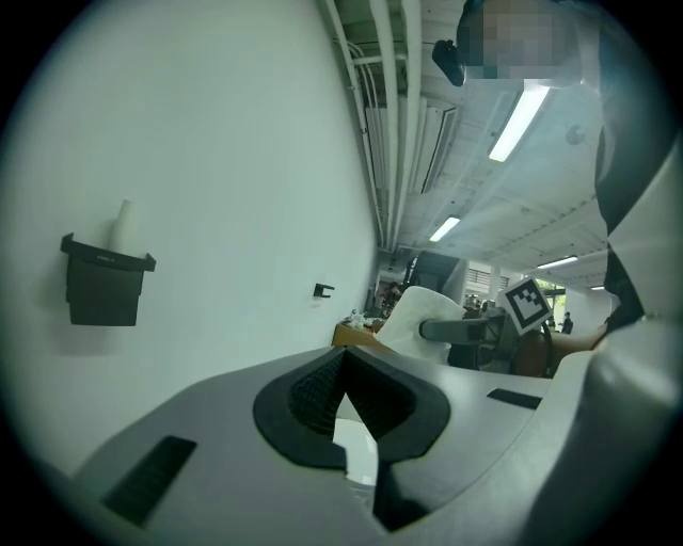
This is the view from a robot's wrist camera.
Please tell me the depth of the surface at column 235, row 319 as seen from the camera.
519 millimeters or so.
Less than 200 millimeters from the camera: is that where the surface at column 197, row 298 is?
No.
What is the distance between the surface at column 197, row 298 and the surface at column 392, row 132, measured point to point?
~1965 millimeters
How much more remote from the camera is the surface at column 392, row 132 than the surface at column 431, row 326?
That's about 1095 millimeters.
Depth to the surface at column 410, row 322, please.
Around 216 millimeters.
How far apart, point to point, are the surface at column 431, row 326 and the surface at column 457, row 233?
They're about 4654 millimeters apart.
